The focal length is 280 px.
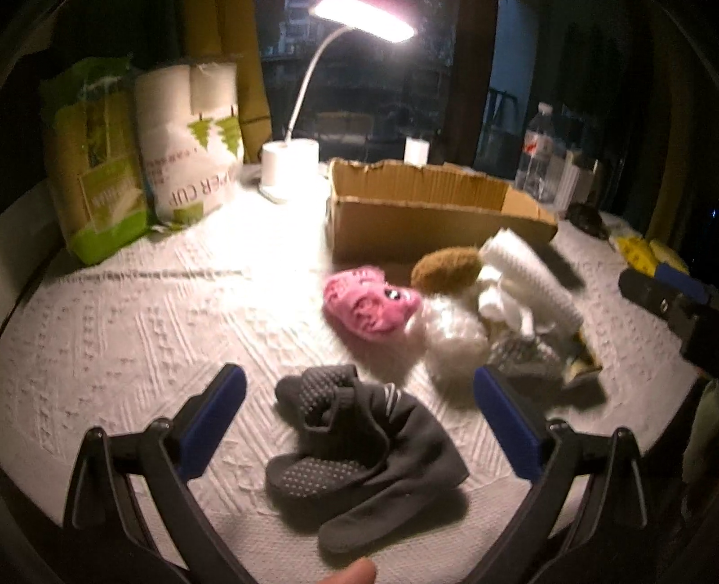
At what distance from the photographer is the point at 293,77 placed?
0.41m

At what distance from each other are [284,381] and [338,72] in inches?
22.83

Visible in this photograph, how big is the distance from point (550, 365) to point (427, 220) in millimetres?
161

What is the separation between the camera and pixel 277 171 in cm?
36.3

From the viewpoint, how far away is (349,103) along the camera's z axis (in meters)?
0.49

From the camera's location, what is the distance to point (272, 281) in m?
0.24

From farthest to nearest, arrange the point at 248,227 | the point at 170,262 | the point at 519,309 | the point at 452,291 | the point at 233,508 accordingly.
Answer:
1. the point at 248,227
2. the point at 170,262
3. the point at 452,291
4. the point at 519,309
5. the point at 233,508

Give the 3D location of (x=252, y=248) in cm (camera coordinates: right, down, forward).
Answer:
(-11.0, -4.4, 27.3)

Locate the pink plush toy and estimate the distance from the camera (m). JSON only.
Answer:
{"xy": [368, 305], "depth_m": 0.182}

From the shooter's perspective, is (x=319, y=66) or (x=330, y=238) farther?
(x=319, y=66)

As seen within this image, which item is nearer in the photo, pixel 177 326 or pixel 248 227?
pixel 177 326

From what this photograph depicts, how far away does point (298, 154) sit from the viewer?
363mm

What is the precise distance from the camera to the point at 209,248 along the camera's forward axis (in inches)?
10.51

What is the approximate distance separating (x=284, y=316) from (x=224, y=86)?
0.30 m

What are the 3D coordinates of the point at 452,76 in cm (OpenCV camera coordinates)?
(22.5, -50.6, 47.7)

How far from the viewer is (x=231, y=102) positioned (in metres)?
0.27

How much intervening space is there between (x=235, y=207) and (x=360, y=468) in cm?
34.8

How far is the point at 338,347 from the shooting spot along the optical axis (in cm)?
19.1
